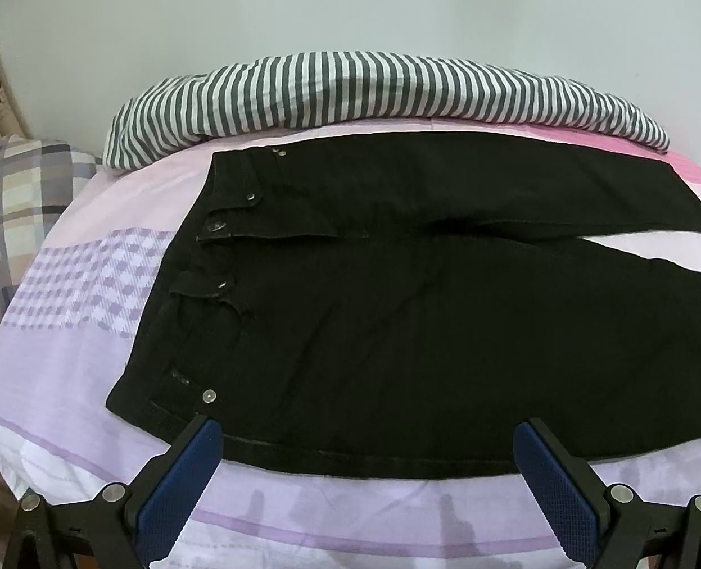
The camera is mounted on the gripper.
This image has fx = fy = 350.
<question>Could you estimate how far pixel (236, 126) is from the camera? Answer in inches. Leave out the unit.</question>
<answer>17.1</answer>
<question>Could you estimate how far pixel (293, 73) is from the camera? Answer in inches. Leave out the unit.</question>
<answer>16.0</answer>
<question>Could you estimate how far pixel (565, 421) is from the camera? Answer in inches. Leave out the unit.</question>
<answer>7.3</answer>
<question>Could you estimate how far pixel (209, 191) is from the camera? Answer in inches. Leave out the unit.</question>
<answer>14.6</answer>
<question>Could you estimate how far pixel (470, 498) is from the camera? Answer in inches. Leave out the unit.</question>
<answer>6.5</answer>
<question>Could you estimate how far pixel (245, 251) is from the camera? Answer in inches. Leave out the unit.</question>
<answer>11.7</answer>
